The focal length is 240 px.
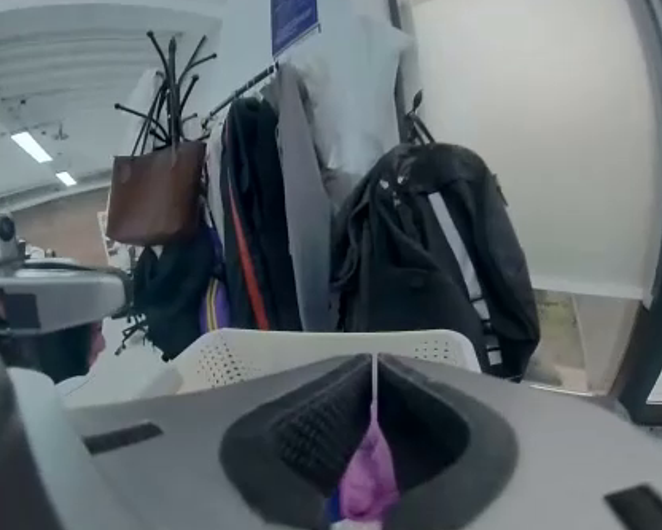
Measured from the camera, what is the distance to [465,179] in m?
0.392

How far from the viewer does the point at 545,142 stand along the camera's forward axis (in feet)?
1.757

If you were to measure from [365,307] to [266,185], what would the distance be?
14.15 inches

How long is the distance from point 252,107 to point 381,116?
341mm

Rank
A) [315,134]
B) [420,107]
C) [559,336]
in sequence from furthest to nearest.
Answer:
1. [559,336]
2. [315,134]
3. [420,107]

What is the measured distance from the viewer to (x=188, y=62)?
151.0 cm

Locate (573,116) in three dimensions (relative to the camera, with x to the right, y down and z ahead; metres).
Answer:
(0.756, -0.462, 0.436)

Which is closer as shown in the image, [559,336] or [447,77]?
[447,77]

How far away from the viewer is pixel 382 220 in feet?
1.235

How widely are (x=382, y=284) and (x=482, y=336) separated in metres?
0.204

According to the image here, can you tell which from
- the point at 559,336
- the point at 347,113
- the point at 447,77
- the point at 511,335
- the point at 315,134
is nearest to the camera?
the point at 511,335

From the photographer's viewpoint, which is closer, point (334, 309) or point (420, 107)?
point (420, 107)

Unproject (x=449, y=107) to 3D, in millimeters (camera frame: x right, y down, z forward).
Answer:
(437, -602, 725)

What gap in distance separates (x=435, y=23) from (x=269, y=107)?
80.1cm

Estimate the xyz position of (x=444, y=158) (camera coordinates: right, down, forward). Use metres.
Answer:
(0.221, -0.210, 0.409)

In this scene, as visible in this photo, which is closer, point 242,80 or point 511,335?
point 511,335

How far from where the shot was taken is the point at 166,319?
0.688m

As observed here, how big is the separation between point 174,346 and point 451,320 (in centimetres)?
85.9

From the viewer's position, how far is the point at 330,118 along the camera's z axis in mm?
542

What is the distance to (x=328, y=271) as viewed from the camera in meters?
0.537

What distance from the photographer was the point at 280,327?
659 millimetres

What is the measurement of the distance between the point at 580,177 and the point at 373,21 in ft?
2.579

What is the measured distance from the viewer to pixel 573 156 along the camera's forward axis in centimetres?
48.4
